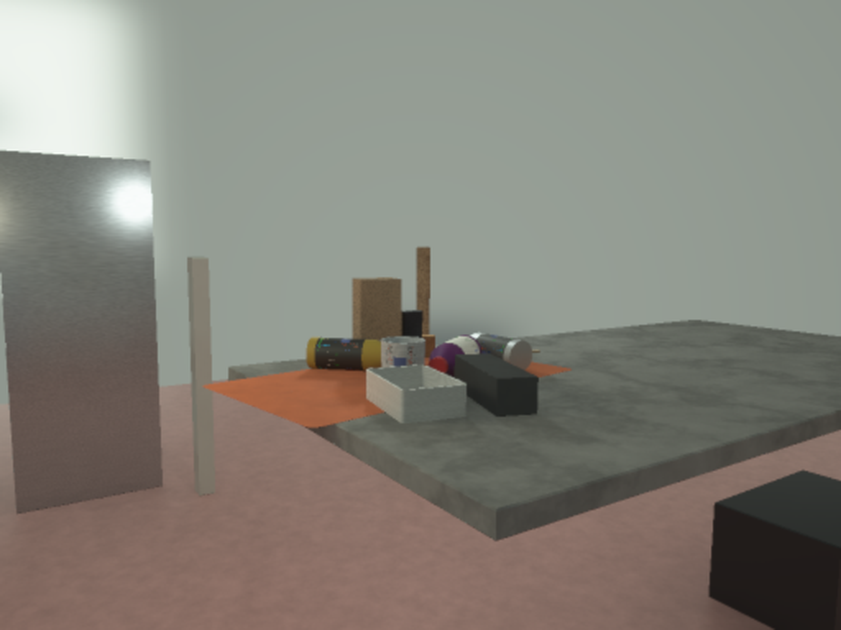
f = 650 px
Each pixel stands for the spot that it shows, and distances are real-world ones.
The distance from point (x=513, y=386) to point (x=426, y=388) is 11.6 centimetres.
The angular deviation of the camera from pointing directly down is 83°.
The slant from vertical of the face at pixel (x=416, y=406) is 0°.
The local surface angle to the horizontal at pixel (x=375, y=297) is 90°.
